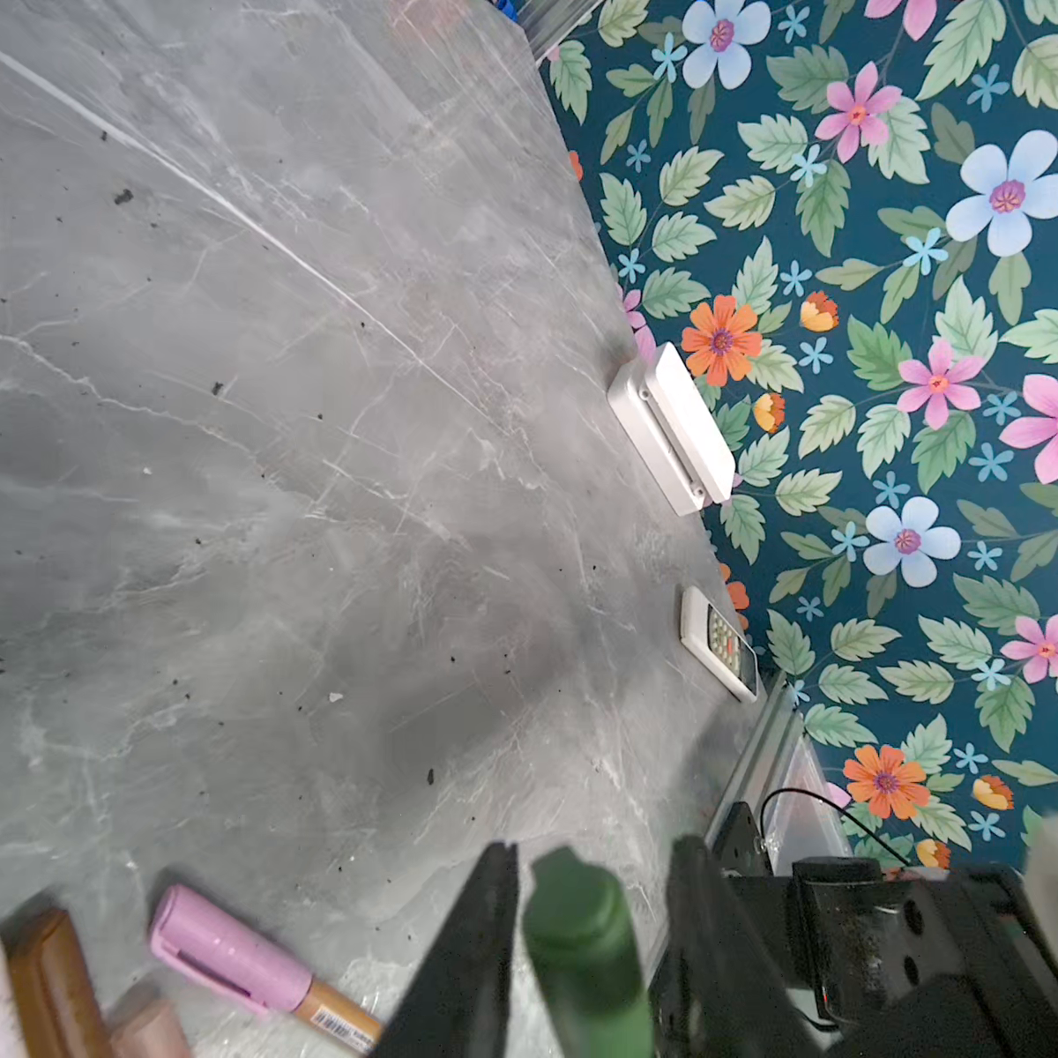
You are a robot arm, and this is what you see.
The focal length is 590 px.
(1) What's the span of the pink cap along its longest direction? No need to be exact. Use a full sentence.
Solution: The longest visible dimension of the pink cap is 0.06 m.
(2) please estimate depth for the pink cap
No need to be exact. Use a full sentence.
Solution: The pink cap is at a depth of 0.19 m.
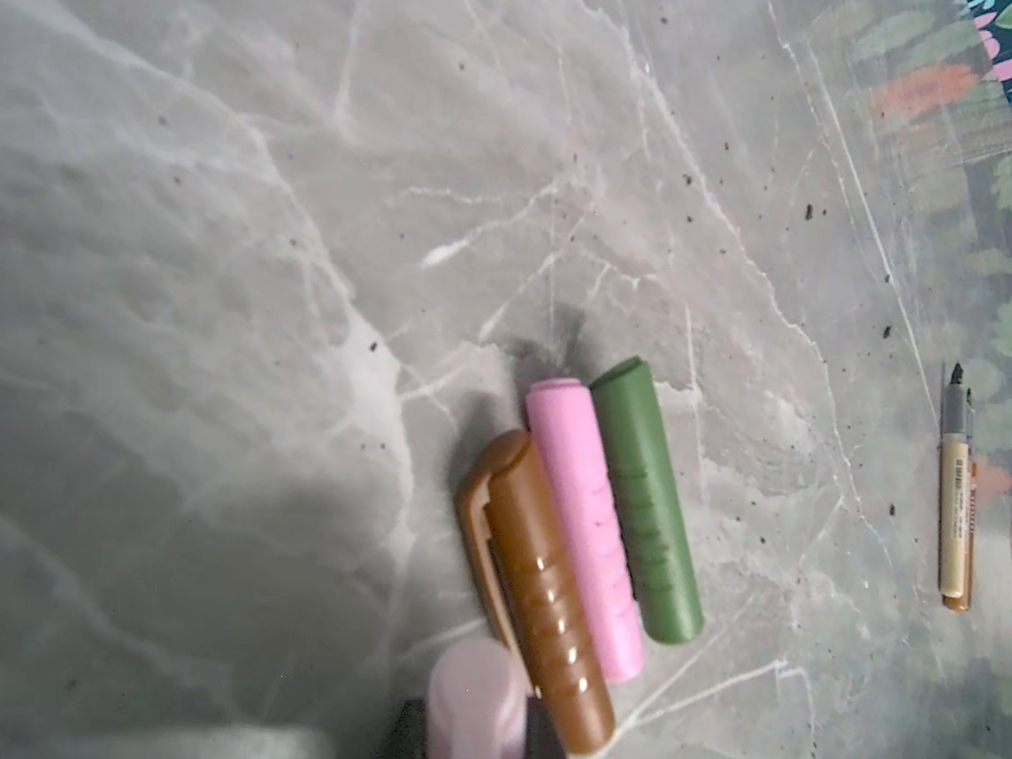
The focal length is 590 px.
(3) What's the span of the brown cap near x=506, y=509 along its longest direction? No need to be exact. Use a full sentence.
Solution: The longest visible dimension of the brown cap near x=506, y=509 is 0.06 m.
(4) please estimate depth for the brown cap near x=506, y=509
No need to be exact. Use a full sentence.
Solution: The brown cap near x=506, y=509 is at a depth of 0.10 m.
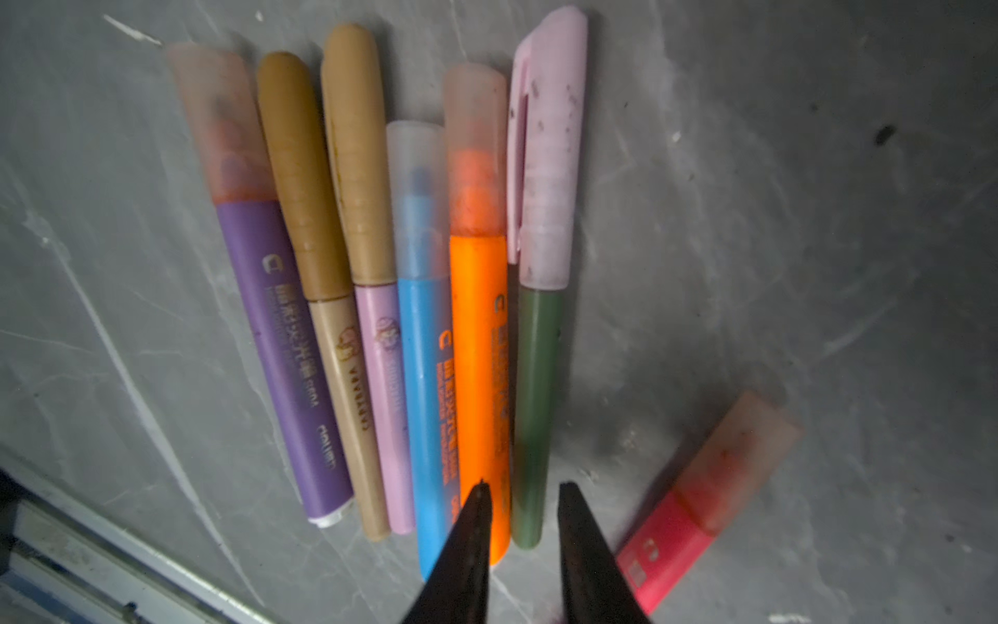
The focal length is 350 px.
(5) What's the span of the brown pen near x=289, y=109 along its longest direction? No need to be exact. Use a full sentence.
Solution: The longest visible dimension of the brown pen near x=289, y=109 is 0.14 m.
(6) please estimate depth for the green pen near x=549, y=63
No need to be exact. Use a full sentence.
Solution: The green pen near x=549, y=63 is at a depth of 0.08 m.
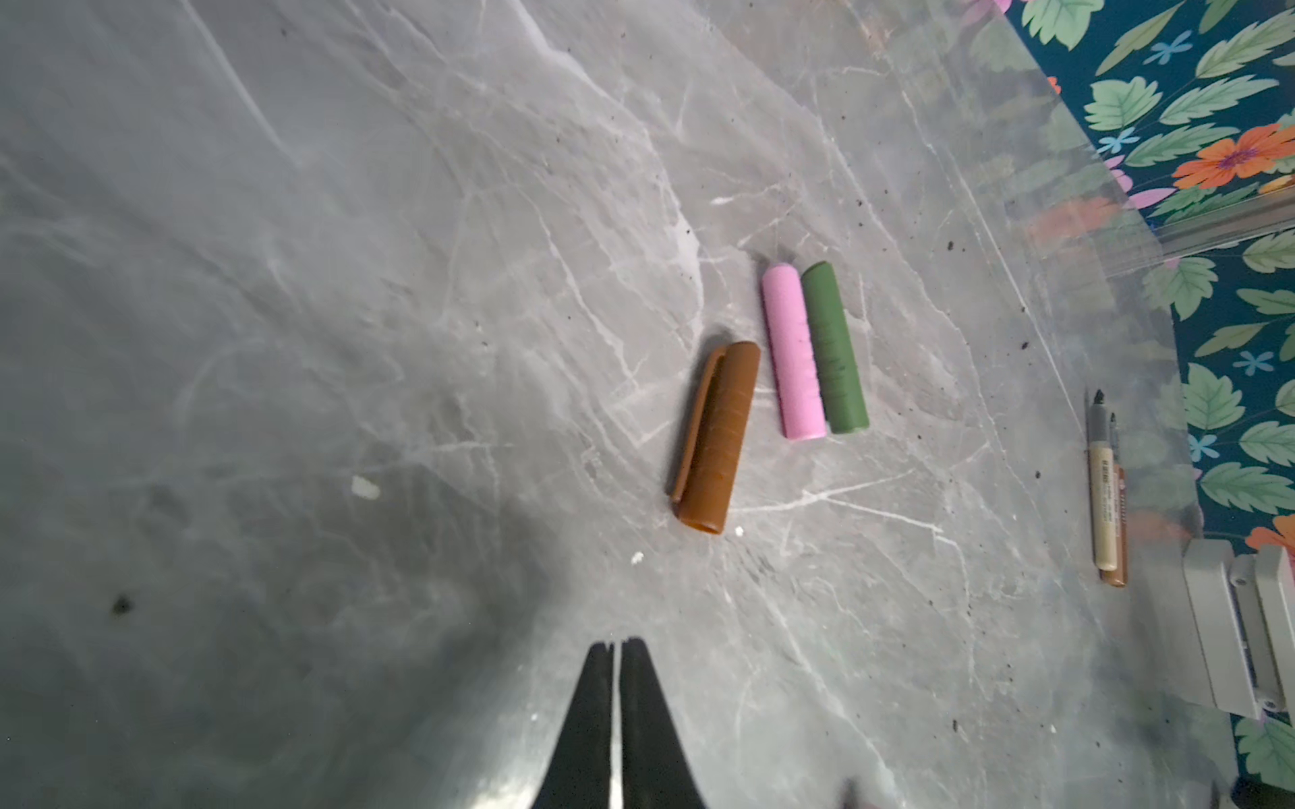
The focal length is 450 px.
(7) please estimate depth for the brown cap near x=722, y=408
No need to be exact. Use a full sentence.
Solution: The brown cap near x=722, y=408 is at a depth of 0.14 m.
